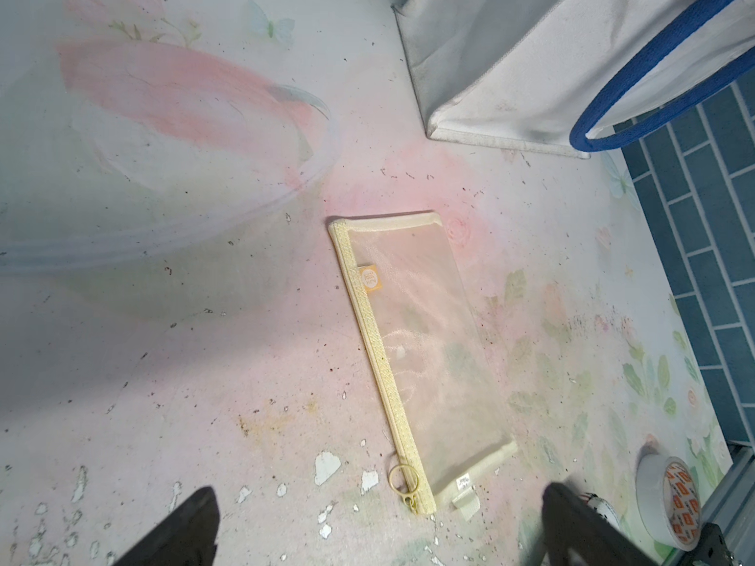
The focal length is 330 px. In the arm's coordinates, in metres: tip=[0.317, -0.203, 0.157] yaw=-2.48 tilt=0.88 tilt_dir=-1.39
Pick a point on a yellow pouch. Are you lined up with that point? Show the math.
Yellow pouch: at (441, 398)
Spot straight below the gripper: (274, 442)
Offset right in the image ~ 0.139 m
Offset up in the image ~ 0.026 m
Image right, in the arm's axes = (cos(yaw), sin(yaw)) = (cos(-2.48), sin(-2.48)) = (-0.789, -0.614)
Image up, in the arm's axes = (-sin(yaw), cos(yaw)) = (0.614, -0.789)
Move = offset right * image right + offset up * image up = 0.139 * (-0.789, -0.614) + 0.026 * (0.614, -0.789) = (-0.094, -0.106) m
Goal = tip + move = (0.317, -0.203) + (-0.094, -0.106) = (0.223, -0.309) m
Distance to move = sqrt((-0.094)**2 + (-0.106)**2) = 0.142 m
Lined up (within 0.02 m)? 0.142 >= 0.02, so no
